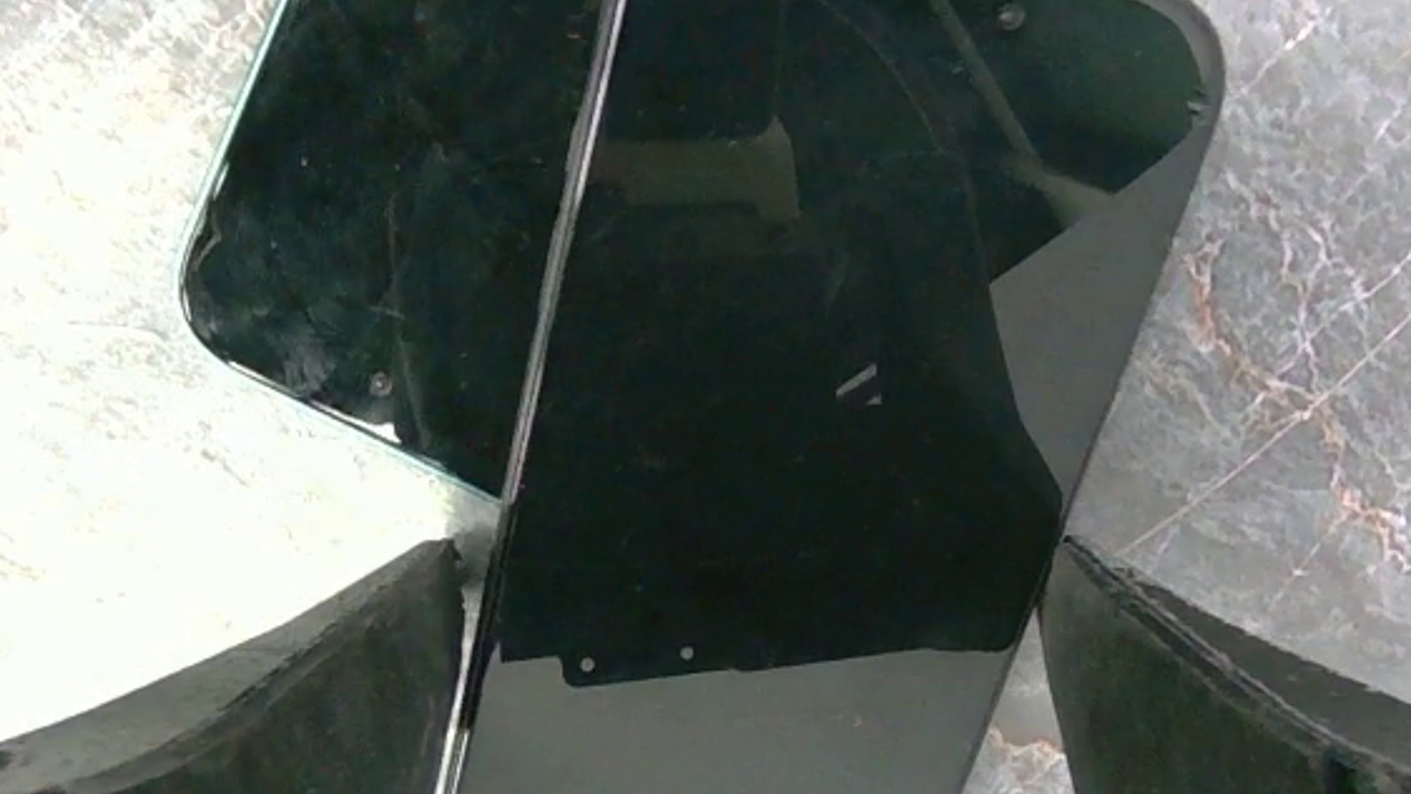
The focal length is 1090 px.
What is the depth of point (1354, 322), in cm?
14.3
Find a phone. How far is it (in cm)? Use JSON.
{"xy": [882, 192], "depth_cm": 13.0}
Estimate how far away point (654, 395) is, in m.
0.136
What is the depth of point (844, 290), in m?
0.133
